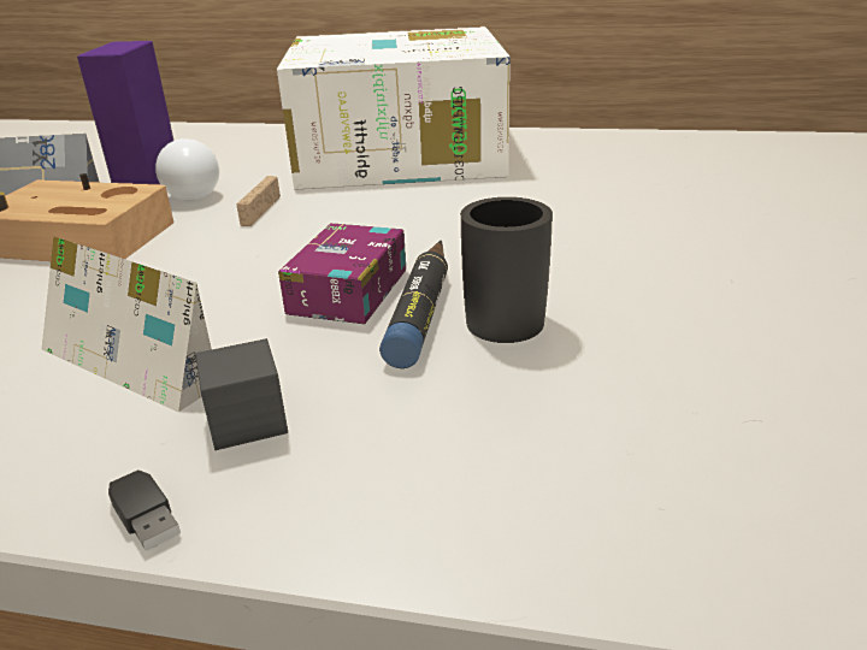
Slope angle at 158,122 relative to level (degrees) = 90
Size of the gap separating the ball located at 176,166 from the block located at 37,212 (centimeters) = 2.2
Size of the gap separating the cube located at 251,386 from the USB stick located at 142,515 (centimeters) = 2.6
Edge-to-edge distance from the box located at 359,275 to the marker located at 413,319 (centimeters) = 0.9
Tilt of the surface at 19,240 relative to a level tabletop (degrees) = 90
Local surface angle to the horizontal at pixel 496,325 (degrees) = 86
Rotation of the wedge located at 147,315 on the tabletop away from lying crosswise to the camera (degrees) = 33
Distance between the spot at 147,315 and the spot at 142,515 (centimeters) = 9.8
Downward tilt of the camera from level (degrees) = 30
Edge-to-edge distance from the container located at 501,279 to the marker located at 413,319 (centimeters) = 1.4
